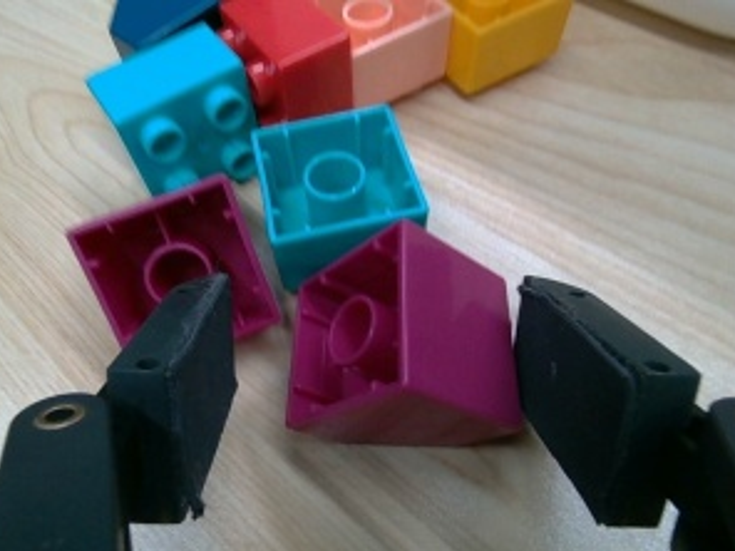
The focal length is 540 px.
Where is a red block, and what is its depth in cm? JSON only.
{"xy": [289, 40], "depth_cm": 12.1}
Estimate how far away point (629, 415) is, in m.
0.065
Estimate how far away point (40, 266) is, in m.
0.135
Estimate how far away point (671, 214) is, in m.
0.128
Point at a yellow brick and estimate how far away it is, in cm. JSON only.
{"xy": [507, 31], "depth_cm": 13.5}
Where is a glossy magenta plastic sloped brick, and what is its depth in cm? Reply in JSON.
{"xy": [401, 371], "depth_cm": 8.2}
